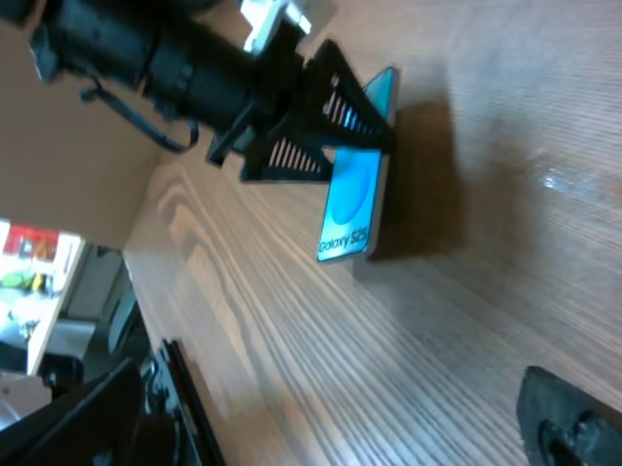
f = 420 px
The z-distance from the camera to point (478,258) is 249 mm.
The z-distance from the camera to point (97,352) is 2403 mm.
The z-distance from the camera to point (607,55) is 219 mm.
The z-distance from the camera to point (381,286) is 305 mm.
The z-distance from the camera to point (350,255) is 285 mm.
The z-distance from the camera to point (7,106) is 711 mm.
